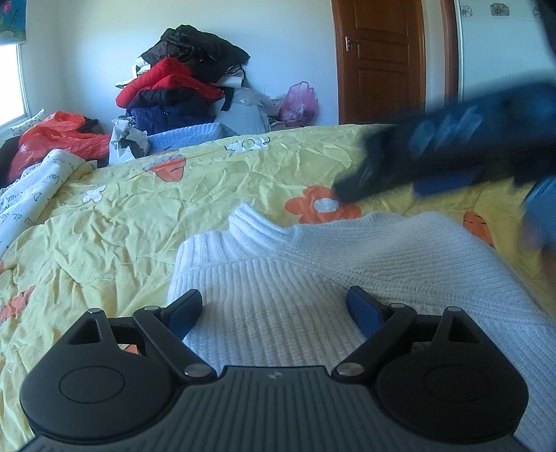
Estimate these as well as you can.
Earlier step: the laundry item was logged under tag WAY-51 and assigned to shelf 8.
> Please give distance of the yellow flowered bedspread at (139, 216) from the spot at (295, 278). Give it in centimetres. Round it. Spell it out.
Twenty-seven centimetres.
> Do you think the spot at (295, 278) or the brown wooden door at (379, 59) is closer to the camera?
The spot at (295, 278).
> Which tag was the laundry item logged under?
WAY-51
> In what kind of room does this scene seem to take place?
A bedroom
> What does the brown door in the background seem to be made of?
Wood
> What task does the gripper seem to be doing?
Handling a piece of pale fabric
